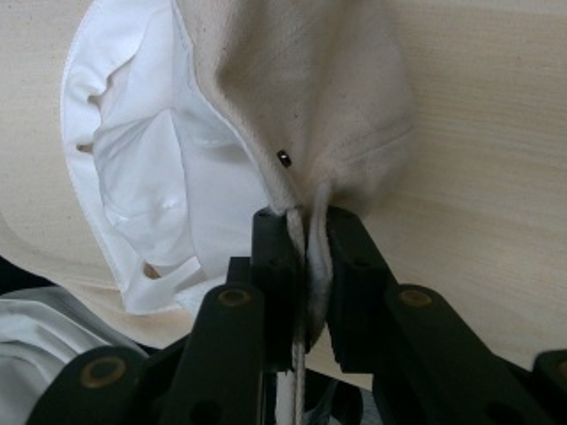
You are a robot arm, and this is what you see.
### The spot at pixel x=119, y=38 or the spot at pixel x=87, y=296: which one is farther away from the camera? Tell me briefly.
That's the spot at pixel x=87, y=296.

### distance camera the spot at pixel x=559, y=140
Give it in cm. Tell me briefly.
The camera is 16.0 centimeters from the spot at pixel x=559, y=140.

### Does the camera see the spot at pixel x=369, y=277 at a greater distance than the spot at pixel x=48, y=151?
no

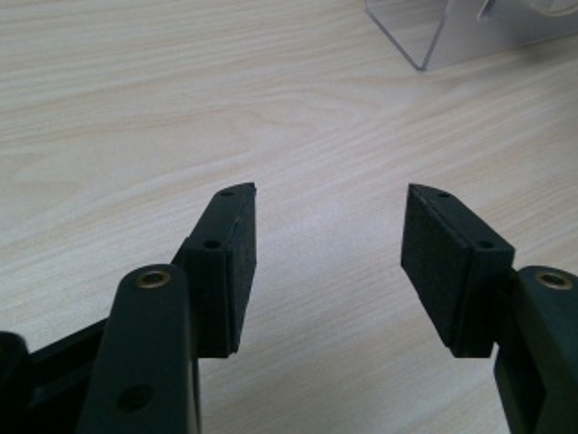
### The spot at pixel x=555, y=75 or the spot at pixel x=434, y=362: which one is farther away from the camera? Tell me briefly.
That's the spot at pixel x=555, y=75.

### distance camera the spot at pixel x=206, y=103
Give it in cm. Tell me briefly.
The camera is 19.3 centimeters from the spot at pixel x=206, y=103.

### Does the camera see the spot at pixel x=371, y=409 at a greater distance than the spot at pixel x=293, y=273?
no

